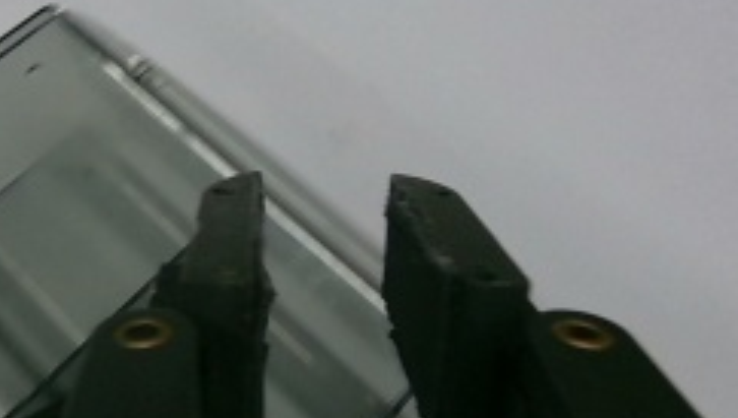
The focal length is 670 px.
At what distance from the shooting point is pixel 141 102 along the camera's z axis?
19.5cm

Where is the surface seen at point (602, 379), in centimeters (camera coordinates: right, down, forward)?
(2.2, 1.6, 6.7)

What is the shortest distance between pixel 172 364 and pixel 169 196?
0.127 metres

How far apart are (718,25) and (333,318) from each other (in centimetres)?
16.6

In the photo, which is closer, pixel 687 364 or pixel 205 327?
pixel 205 327

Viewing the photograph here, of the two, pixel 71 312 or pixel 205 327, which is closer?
pixel 205 327

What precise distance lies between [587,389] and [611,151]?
0.160m

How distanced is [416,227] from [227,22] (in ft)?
0.485

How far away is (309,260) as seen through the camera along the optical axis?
0.599 ft

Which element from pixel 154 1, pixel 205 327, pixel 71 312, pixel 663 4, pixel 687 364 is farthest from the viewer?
pixel 663 4

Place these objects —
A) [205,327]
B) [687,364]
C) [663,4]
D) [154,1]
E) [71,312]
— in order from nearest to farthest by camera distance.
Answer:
[205,327]
[71,312]
[687,364]
[154,1]
[663,4]

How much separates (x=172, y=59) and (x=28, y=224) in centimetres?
6.8

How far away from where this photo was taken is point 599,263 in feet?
0.643

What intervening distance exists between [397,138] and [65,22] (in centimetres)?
11.4

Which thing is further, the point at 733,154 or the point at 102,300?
the point at 733,154

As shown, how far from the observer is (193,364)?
0.064 m

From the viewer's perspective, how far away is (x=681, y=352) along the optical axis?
0.189 meters

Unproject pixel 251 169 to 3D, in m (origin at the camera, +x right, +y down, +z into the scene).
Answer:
(-0.035, -0.012, 0.192)

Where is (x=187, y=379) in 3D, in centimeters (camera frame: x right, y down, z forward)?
(-1.7, 1.6, 6.2)

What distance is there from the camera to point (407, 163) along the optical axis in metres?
0.200

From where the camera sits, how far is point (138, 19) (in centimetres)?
20.7

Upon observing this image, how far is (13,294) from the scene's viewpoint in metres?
0.166

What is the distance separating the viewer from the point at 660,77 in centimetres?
22.6
